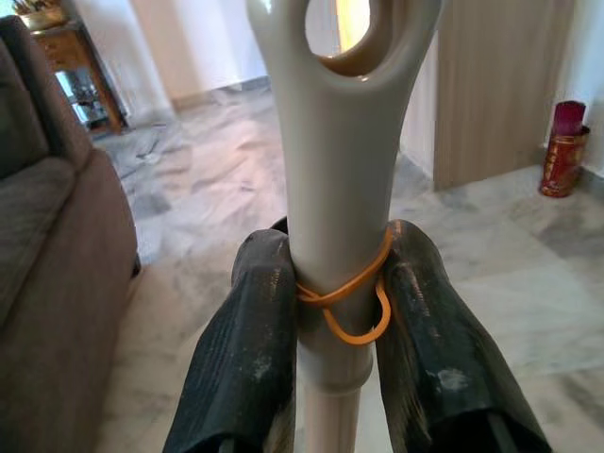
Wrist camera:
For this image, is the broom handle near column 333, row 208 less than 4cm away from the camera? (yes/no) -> no
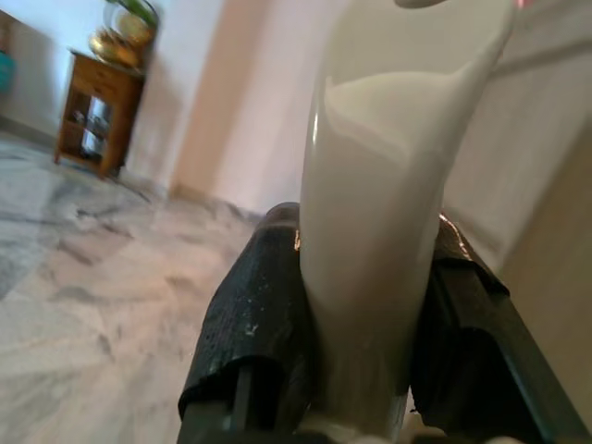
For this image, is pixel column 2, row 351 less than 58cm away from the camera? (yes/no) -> no
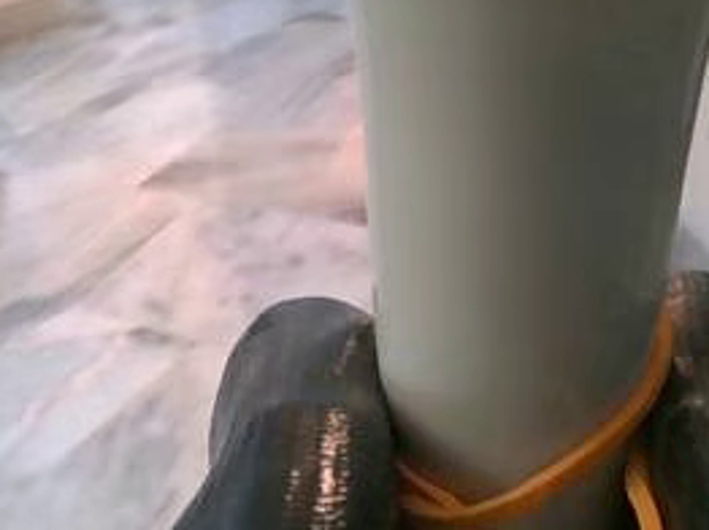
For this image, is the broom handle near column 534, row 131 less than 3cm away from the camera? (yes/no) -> no
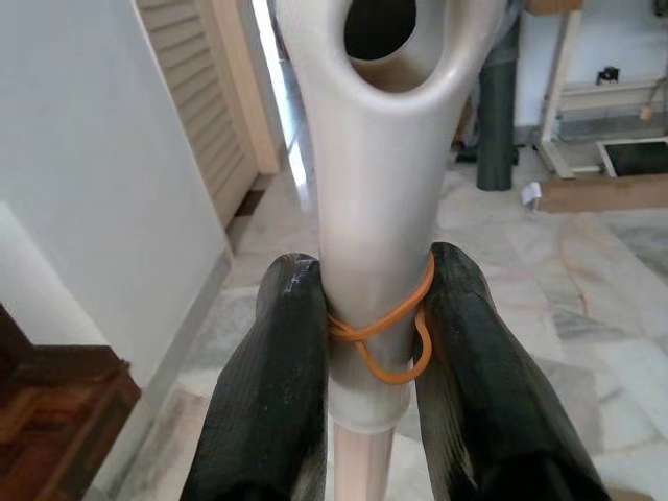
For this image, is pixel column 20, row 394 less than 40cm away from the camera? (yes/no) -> no
